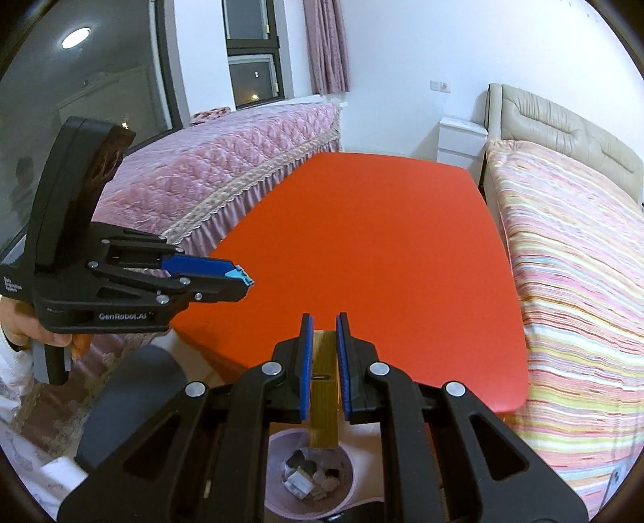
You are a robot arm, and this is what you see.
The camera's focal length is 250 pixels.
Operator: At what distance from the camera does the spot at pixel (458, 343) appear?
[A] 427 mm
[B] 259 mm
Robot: B
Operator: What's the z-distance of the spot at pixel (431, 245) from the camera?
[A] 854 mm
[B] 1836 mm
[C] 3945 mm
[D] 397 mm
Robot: D
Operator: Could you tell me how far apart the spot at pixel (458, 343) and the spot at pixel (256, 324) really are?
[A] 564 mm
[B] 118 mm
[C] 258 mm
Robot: C
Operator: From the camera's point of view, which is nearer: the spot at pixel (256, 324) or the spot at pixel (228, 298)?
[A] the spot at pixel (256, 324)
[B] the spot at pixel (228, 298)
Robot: B
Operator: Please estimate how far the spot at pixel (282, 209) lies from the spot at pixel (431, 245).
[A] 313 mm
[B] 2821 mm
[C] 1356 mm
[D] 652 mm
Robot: A
